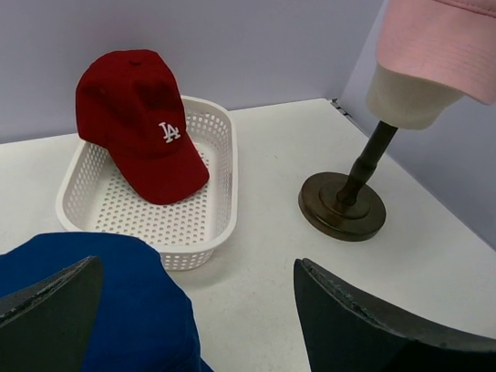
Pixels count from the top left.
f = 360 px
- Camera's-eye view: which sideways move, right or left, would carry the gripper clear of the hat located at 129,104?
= right
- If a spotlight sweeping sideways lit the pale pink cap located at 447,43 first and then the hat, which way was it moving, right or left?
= left
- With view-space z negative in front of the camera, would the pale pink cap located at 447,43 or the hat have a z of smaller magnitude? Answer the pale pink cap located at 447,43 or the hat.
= the pale pink cap
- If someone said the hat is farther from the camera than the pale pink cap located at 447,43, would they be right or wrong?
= right
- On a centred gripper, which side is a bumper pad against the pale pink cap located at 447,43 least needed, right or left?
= left
